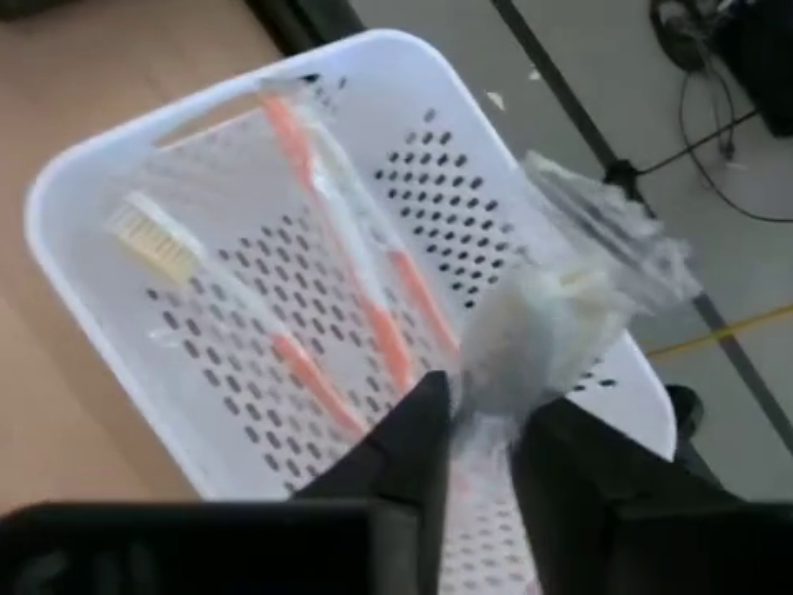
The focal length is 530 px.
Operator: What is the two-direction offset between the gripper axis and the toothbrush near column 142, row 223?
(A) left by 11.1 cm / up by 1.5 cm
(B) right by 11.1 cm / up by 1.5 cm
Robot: A
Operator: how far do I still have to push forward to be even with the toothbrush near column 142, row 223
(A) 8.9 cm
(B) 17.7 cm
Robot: A
